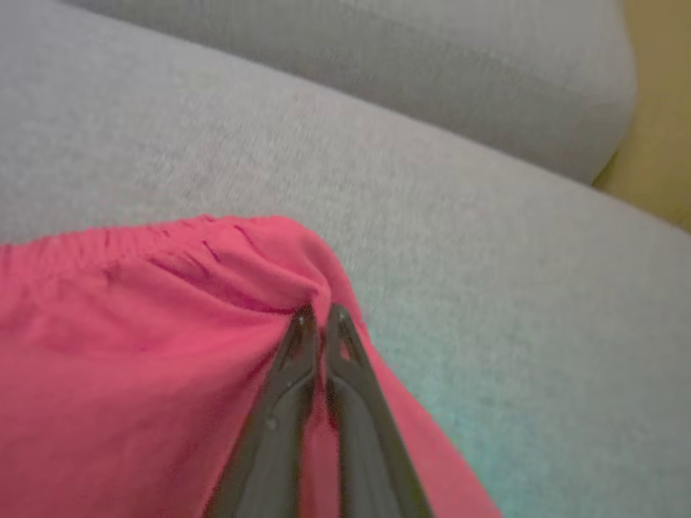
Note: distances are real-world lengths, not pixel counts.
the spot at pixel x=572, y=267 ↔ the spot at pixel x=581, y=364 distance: 51 mm
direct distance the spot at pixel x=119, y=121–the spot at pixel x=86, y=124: 13 mm
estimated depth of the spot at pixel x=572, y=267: 182 mm
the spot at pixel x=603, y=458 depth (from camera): 133 mm
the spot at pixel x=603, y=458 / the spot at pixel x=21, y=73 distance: 284 mm
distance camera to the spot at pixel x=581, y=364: 152 mm
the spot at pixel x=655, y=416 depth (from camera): 151 mm
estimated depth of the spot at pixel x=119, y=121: 144 mm
